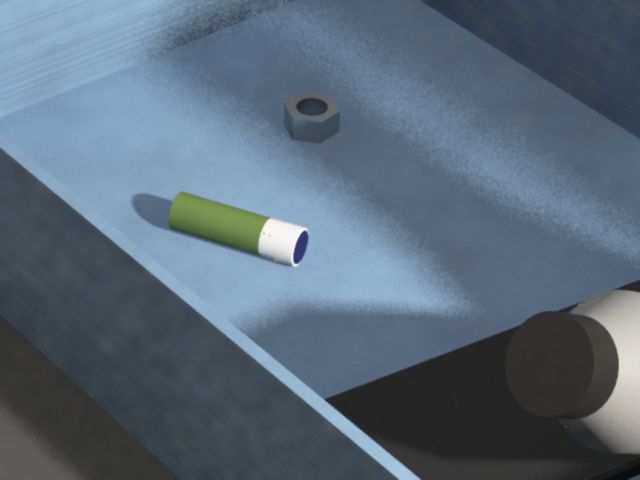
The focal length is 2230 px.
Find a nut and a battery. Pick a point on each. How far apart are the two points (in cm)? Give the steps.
Nut: pixel (311, 117), depth ≈ 85.9 cm
Battery: pixel (238, 228), depth ≈ 79.9 cm
Gap in the image plane ≈ 5.0 cm
Depth gap = 85.9 - 79.9 = 6.0 cm
Distance = √(gap in the image plane² + depth gap²) = √(5.0² + 6.0²) = 7.8 cm
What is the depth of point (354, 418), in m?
0.725
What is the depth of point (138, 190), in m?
0.835
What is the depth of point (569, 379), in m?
0.624
